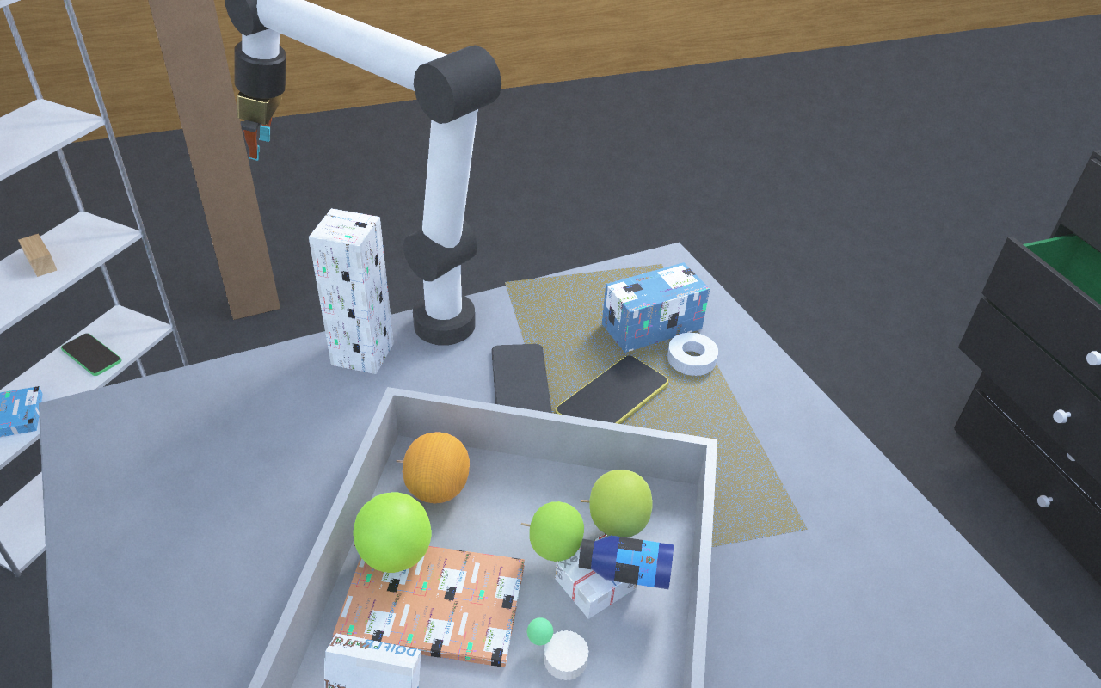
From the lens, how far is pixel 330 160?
10.515 feet

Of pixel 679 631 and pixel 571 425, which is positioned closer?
pixel 679 631

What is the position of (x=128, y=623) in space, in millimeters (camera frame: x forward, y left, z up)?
(904, 435, -287)

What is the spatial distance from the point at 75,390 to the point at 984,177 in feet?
10.120

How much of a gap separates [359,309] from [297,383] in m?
0.146

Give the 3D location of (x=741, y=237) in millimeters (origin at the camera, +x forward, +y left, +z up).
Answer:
(2932, -640, 355)

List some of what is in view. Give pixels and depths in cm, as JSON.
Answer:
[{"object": "book", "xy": [438, 605], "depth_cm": 91.5}]

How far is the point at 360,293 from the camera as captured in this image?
3.606 ft

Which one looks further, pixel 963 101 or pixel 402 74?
pixel 963 101

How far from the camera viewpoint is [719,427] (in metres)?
1.140

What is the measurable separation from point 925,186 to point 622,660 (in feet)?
9.265

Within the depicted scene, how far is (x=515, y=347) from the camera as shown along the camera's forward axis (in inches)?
48.43

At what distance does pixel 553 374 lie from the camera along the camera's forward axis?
1.203m

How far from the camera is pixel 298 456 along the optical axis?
3.538 feet

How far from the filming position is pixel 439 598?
92.1cm

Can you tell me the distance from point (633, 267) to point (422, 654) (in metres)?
0.720

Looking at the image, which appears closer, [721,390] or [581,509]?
[581,509]

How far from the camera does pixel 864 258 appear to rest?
9.415 feet
